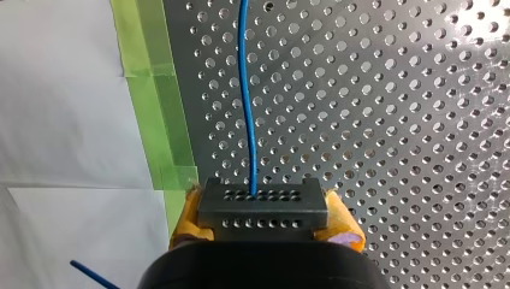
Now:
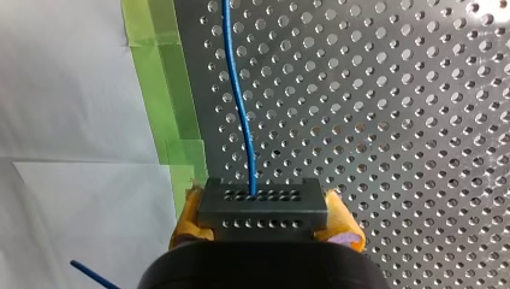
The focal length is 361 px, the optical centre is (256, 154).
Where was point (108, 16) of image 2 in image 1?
[105, 48]
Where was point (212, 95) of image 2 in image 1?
[205, 123]
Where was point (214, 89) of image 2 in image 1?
[208, 118]
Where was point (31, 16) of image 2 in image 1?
[29, 46]
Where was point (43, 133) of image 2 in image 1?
[39, 158]
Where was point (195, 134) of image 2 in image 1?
[189, 161]
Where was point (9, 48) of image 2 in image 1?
[5, 77]
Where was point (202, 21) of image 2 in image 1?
[196, 53]
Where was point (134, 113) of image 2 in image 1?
[129, 140]
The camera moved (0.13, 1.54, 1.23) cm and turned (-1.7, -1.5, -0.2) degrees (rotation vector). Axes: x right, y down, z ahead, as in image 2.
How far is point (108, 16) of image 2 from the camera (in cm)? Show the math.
In image 1: (105, 48)
Lens distortion: small
Without the rotation = (105, 48) rotated by (1.7, 1.5, 0.2) degrees = (115, 37)
Disparity in y = 37 - 16 = 21 px
Pixels from centre = 37 - 154 = -117 px
Depth = (focal length * move down - pixels from centre * move ahead) / disparity = (361 * 1.54 - (-117) * 1.23) / 21 = (555.94 - (-143.91)) / 21 = 699.85 / 21 = 33.3 cm
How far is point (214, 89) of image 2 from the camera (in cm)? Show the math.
In image 1: (208, 118)
Lens distortion: small
Without the rotation = (208, 118) rotated by (1.7, 1.5, 0.2) degrees = (218, 107)
Disparity in y = 107 - 89 = 18 px
Pixels from centre = 107 - 154 = -47 px
Depth = (focal length * move down - pixels from centre * move ahead) / disparity = (361 * 1.54 - (-47) * 1.23) / 18 = (555.94 - (-57.81)) / 18 = 613.75 / 18 = 34.1 cm
